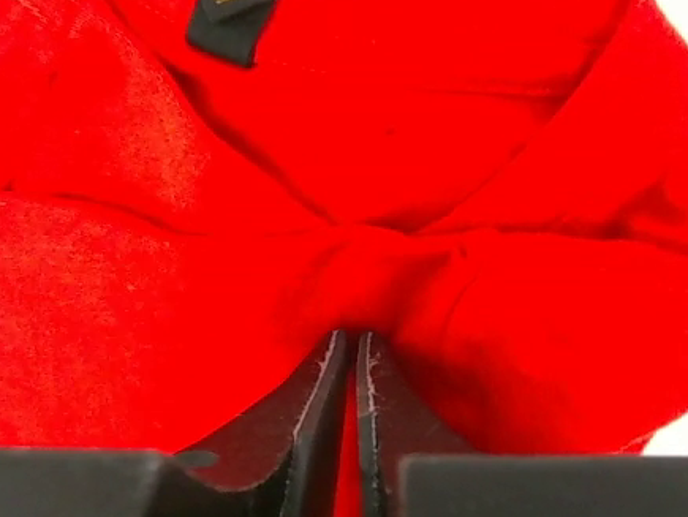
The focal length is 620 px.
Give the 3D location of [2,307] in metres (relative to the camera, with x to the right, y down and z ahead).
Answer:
(-0.087, 0.013, 0.162)

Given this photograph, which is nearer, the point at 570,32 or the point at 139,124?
the point at 570,32

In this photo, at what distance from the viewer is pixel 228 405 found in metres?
0.15

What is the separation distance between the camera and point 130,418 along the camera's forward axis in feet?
0.52

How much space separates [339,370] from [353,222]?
0.04m

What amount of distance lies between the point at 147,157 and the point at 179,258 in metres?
0.02

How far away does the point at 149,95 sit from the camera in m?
0.14

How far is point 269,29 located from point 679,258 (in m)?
0.10

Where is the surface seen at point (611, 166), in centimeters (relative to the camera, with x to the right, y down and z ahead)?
(5.3, -1.8, 12.0)

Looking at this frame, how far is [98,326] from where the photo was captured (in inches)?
6.14

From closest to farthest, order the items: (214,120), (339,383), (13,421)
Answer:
(339,383)
(214,120)
(13,421)

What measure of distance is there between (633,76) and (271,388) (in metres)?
0.10

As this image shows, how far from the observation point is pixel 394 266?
0.14 m

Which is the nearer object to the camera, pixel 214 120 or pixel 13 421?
pixel 214 120

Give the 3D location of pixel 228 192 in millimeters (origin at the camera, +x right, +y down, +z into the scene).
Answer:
(-26, -15, 143)

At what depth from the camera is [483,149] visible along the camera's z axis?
13.0 cm

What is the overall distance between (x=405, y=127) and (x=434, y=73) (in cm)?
1.3

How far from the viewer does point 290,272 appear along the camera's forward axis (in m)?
0.14

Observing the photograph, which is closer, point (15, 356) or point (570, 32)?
point (570, 32)

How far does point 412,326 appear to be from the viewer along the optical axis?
0.450ft

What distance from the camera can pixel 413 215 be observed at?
0.14 metres

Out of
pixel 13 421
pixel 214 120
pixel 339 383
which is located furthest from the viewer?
pixel 13 421

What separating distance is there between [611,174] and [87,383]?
5.27 inches
